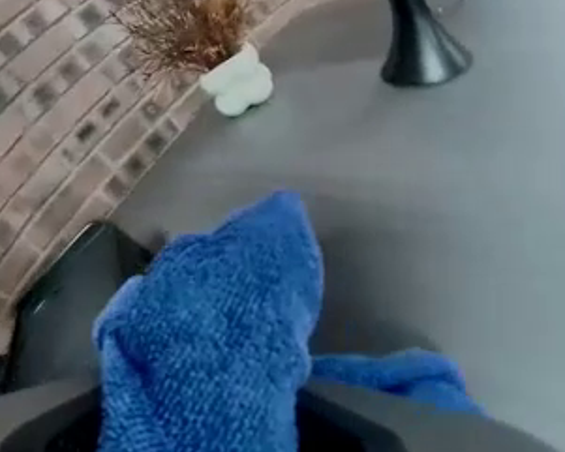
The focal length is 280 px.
Question: Looking at this photo, what's the depth of the bunched blue cloth seen at (x=224, y=331)?
Answer: 8.1 centimeters

Question: Looking at this photo, what's the depth of pixel (x=417, y=154)?
Answer: 21.5 centimeters

Question: Looking at this photo, what's the depth of pixel (x=235, y=447)?
Answer: 6.7 centimeters

Question: Looking at this photo, what's the depth of pixel (x=359, y=332)?
Answer: 15.4 centimeters

Question: Looking at this photo, what's the depth of pixel (x=342, y=272)?
Answer: 18.2 centimeters

